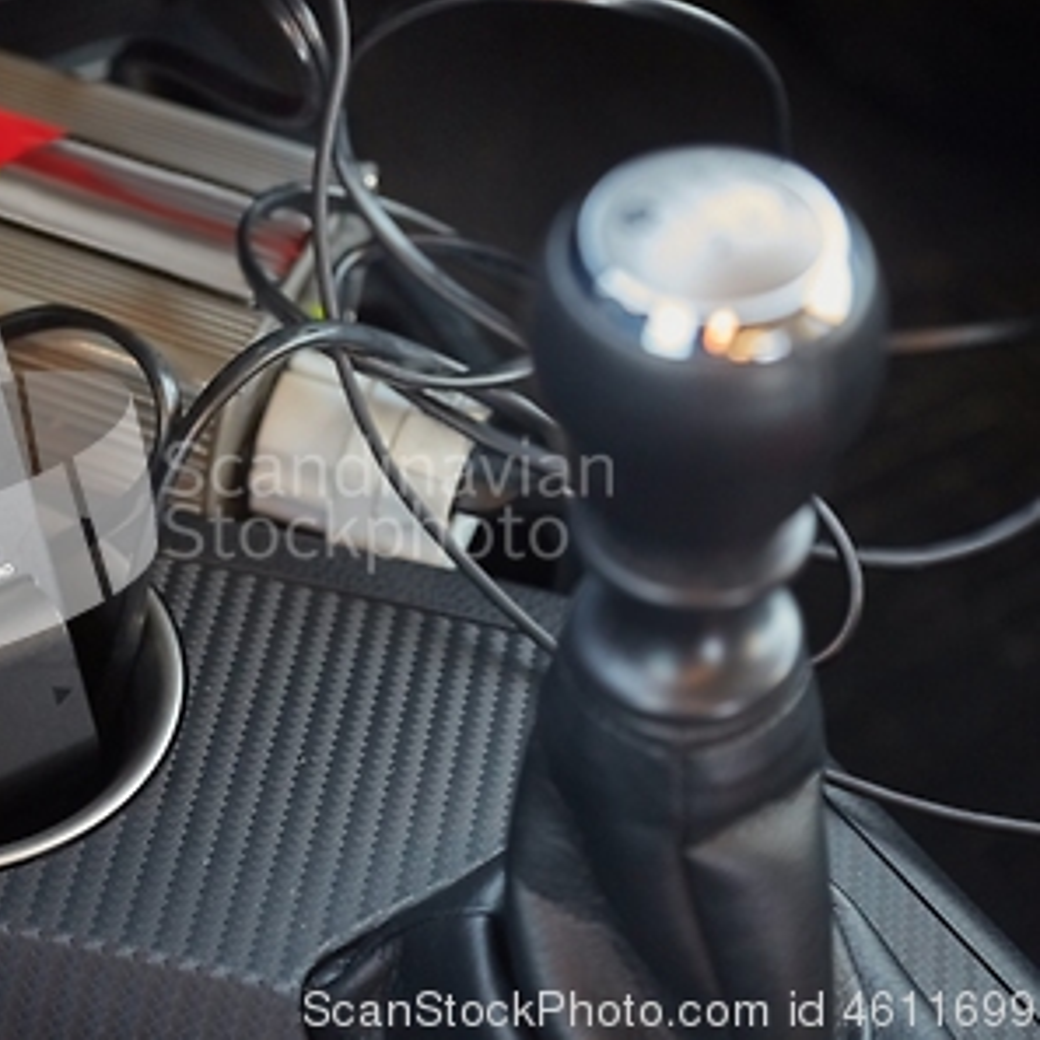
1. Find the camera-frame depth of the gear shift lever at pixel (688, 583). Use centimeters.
approx. 41.3 cm
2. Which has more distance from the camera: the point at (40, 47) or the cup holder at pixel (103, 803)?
the point at (40, 47)
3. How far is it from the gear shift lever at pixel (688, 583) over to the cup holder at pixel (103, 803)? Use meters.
approx. 0.150 m
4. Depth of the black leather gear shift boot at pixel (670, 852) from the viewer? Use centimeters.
approx. 44.2 cm
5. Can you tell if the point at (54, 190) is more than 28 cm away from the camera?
yep
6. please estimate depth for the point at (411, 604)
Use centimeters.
approx. 56.7 cm
